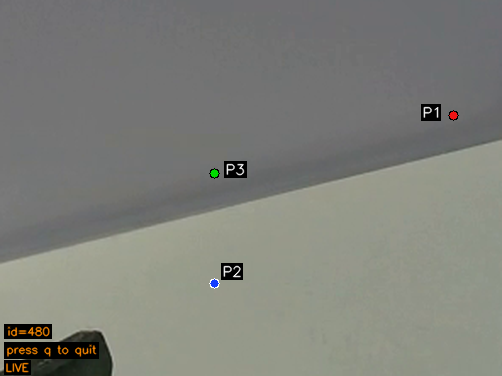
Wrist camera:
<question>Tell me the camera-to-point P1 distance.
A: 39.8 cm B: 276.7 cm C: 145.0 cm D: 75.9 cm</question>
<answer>D</answer>
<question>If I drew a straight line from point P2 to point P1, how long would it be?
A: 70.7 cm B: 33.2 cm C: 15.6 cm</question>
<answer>B</answer>
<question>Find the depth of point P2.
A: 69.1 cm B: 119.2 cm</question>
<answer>A</answer>
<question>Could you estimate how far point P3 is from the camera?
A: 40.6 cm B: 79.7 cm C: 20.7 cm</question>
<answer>B</answer>
